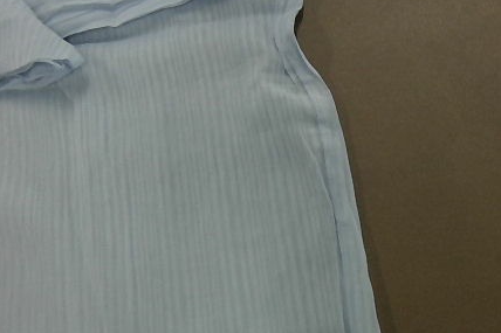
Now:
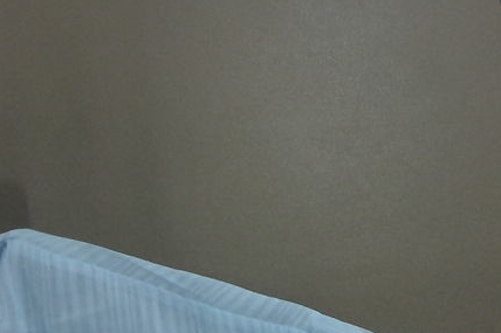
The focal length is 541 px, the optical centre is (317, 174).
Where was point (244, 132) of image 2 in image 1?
out of view
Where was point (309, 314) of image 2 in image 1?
out of view
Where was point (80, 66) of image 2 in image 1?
out of view
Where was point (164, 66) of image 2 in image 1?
out of view
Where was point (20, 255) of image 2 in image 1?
out of view
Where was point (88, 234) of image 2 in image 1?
out of view
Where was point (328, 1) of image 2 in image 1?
out of view
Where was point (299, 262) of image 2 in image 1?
out of view
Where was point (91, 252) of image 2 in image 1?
out of view
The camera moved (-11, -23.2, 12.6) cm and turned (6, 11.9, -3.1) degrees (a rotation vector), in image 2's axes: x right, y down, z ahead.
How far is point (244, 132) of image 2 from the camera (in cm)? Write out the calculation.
Match in image 1: out of view, so can't triangulate
Estimated depth ≈ 28.8 cm
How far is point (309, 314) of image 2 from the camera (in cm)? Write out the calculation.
Match in image 1: out of view, so can't triangulate
Estimated depth ≈ 24.9 cm
